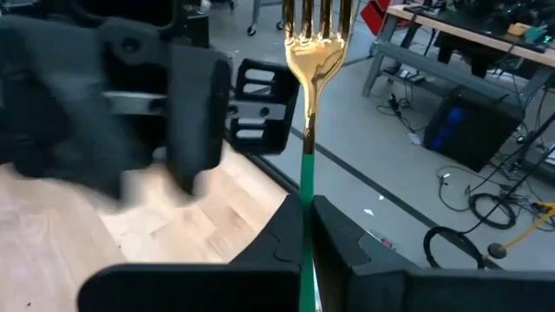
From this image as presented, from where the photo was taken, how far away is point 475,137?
2.044 meters

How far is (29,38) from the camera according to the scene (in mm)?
94

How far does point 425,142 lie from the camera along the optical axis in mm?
2321

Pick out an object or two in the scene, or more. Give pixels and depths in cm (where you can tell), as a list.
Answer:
- gold tines (325,16)
- green handle (307,184): 10.2 cm

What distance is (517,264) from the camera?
5.087 feet

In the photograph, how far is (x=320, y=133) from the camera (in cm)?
228.9

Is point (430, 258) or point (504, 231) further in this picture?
point (504, 231)

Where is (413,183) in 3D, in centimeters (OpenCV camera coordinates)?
(93.7, 18.1, 195.9)

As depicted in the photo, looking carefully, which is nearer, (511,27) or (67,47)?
(67,47)

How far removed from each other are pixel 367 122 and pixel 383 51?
0.682 meters

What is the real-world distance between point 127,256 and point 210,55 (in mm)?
424

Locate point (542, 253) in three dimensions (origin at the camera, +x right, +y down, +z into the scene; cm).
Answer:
(154.0, 56.3, 163.6)

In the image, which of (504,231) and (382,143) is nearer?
(504,231)

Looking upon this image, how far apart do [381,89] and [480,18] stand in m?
0.989

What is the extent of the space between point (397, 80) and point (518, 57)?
88.4 centimetres

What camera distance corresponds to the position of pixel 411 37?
8.719 feet

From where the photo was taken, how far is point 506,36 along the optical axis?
2.035 m

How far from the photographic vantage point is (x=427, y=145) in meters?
2.312
